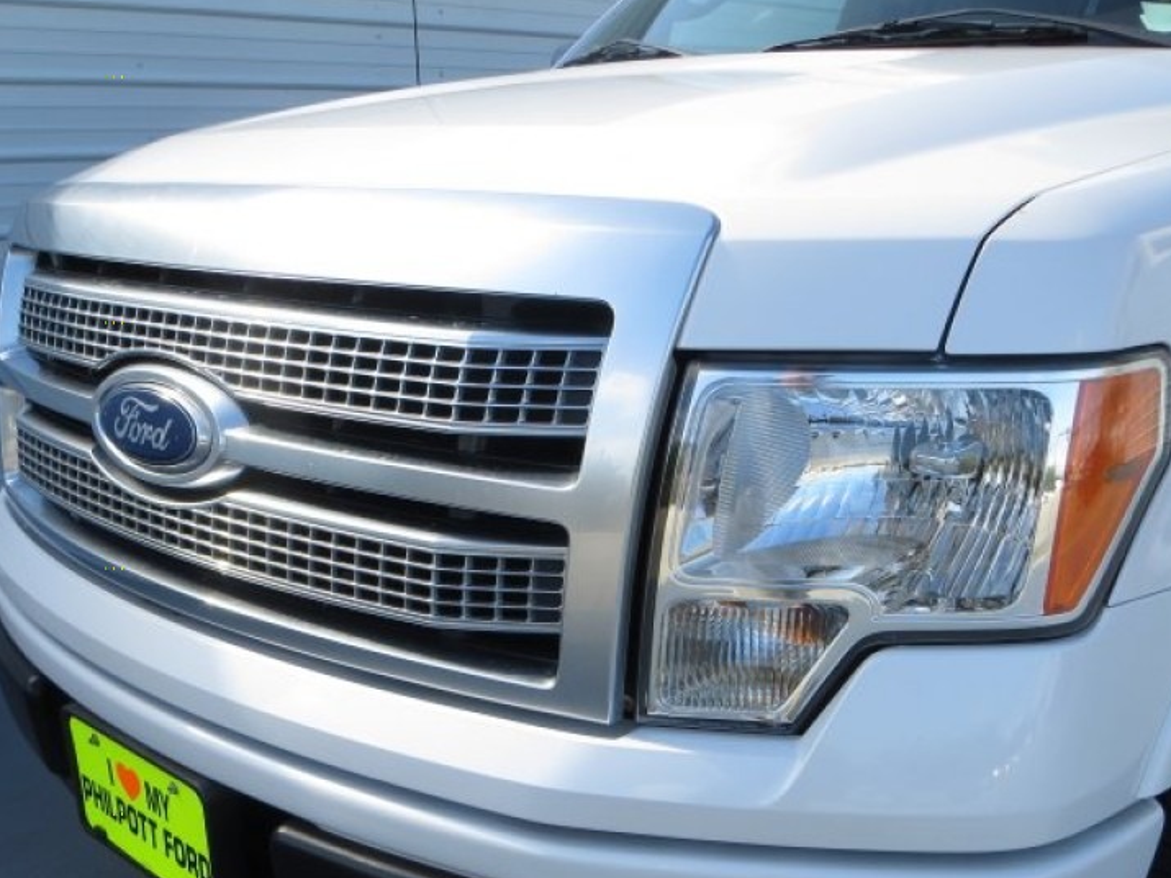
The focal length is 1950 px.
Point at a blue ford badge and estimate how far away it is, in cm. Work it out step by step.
Position in the image: (167, 425)
Edges: (99, 402), (241, 467)
Size in the image = √((241 - 99)² + (467 - 402)²) = 156 px
Physical size ≈ 17.9 cm
Distance = focal length × physical size / size in the image = 1950 × 17.9 / 156 = 223.8 cm
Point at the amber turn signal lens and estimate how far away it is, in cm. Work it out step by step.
Position in the image: (1103, 475)
Edges: (1058, 613), (1137, 369)
Size in the image = √((1137 - 1058)² + (613 - 369)²) = 256 px
Physical size ≈ 24.4 cm
Distance = focal length × physical size / size in the image = 1950 × 24.4 / 256 = 185.9 cm
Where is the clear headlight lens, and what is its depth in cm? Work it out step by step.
Position in the image: (883, 520)
Edges: (652, 605), (1165, 423)
Size in the image = √((1165 - 652)² + (605 - 423)²) = 544 px
Physical size ≈ 52.7 cm
Distance = focal length × physical size / size in the image = 1950 × 52.7 / 544 = 188.9 cm
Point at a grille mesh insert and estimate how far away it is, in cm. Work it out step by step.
Position in the image: (328, 361)
Edges: (20, 316), (590, 402)
Size in the image = √((590 - 20)² + (402 - 316)²) = 576 px
Physical size ≈ 60.9 cm
Distance = focal length × physical size / size in the image = 1950 × 60.9 / 576 = 206.2 cm
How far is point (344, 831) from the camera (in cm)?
207.8
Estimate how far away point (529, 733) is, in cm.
197.5
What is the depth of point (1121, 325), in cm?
183.9
